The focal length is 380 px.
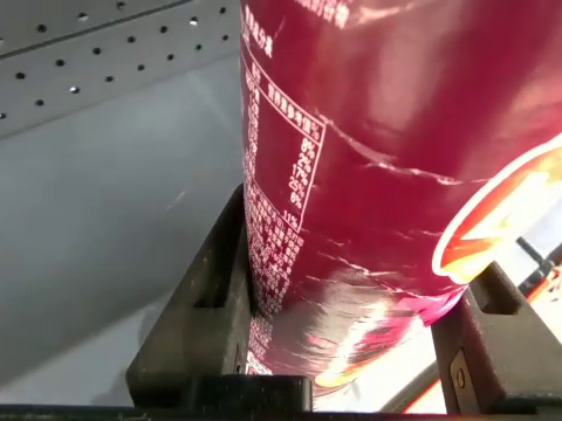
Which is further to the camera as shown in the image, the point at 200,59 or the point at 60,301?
the point at 200,59

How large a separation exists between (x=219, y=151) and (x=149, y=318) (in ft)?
0.413

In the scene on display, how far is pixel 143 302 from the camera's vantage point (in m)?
0.227

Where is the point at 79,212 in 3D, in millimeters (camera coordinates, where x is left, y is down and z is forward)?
(128, 1, 251)

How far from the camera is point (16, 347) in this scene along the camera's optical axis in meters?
0.210

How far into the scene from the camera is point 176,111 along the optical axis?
29.9 centimetres

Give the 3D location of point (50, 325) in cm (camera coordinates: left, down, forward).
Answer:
(12.6, 6.4, 21.6)

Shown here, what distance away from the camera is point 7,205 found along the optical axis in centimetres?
25.0

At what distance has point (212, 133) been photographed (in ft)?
0.957

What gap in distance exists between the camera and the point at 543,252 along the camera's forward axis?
265mm

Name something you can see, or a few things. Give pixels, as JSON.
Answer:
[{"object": "chips can", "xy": [399, 176]}]

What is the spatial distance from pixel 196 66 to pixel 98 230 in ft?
0.528

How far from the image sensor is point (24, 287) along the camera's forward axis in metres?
0.226

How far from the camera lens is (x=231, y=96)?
31.1cm

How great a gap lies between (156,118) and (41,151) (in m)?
0.080

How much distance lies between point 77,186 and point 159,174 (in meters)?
0.052

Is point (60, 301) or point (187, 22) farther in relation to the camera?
point (187, 22)
